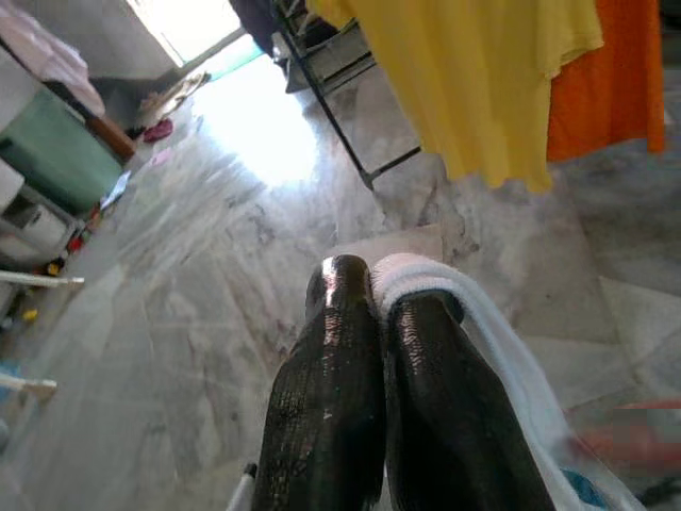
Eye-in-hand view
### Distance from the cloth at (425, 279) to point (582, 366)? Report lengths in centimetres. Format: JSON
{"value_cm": 84.6}

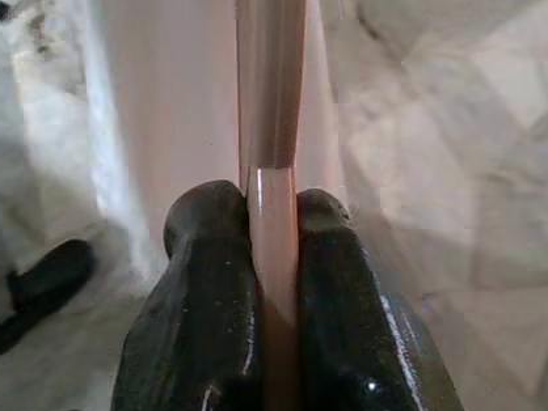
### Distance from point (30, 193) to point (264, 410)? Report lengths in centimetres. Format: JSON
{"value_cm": 80.0}

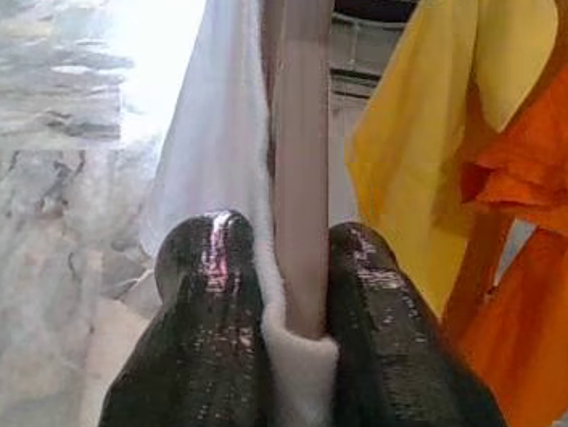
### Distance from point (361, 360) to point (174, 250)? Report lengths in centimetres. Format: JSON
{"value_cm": 2.7}

